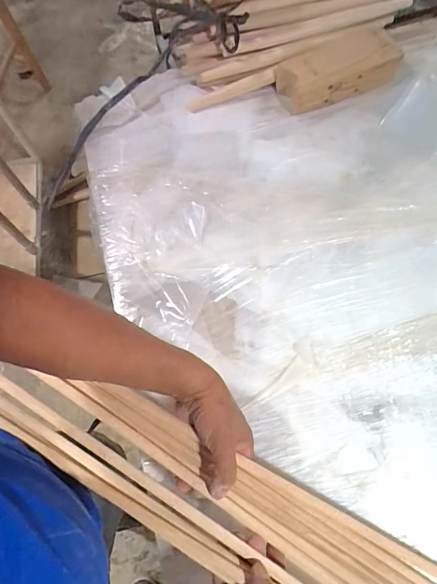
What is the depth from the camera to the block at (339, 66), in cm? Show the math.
Opposite edges: (276, 91), (399, 47)
Physical span parallel to the image plane ≈ 23.4 cm
Span in pixels = √((399 - 276)² + (91 - 47)²) = 131 px
Focal length ≈ 400 px
Distance from the camera = focal length · physical span / span in pixels = 400 · 23.4 / 131 = 71.5 cm
